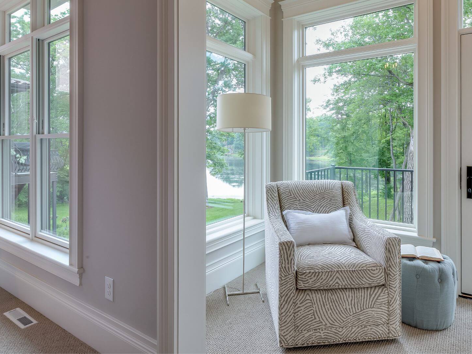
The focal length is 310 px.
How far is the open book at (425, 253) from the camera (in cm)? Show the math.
Opposite edges: (400, 250), (442, 255)
Actual size ≈ 27.5 cm
Apparent size = √((442 − 400)² + (255 − 250)²) = 42 px
Distance from the camera = focal length × actual size ÷ apparent size = 310 × 27.5 ÷ 42 = 203.0 cm
